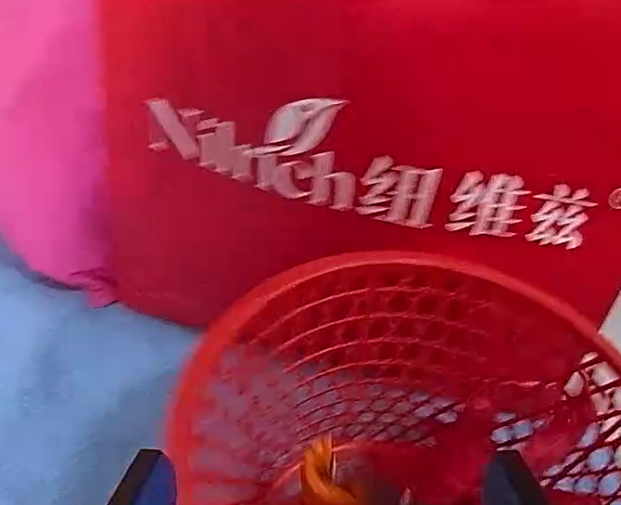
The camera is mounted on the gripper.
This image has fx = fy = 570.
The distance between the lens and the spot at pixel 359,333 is 31.2 cm.
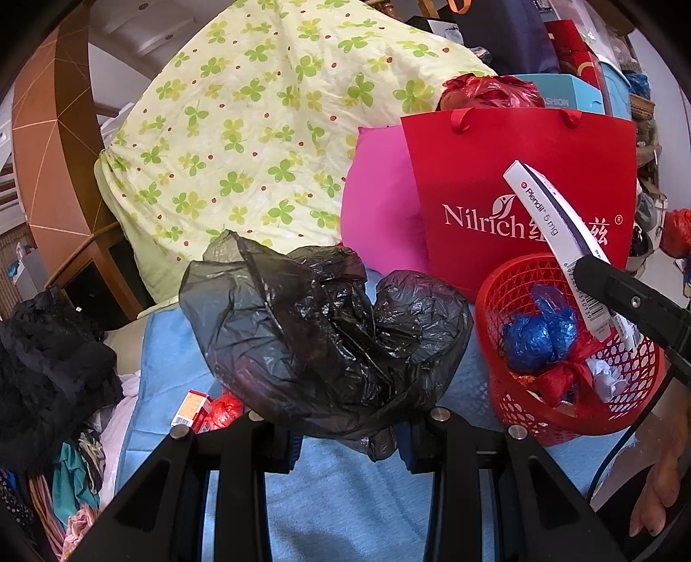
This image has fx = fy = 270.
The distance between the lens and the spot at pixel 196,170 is 82.2 cm.
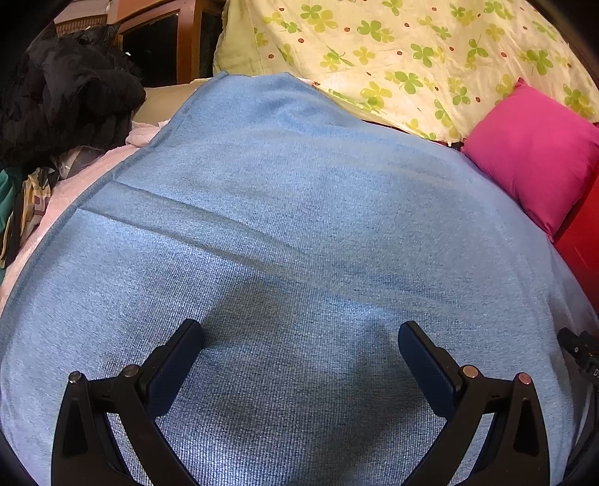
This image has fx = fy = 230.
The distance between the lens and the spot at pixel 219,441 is 6.8 cm.
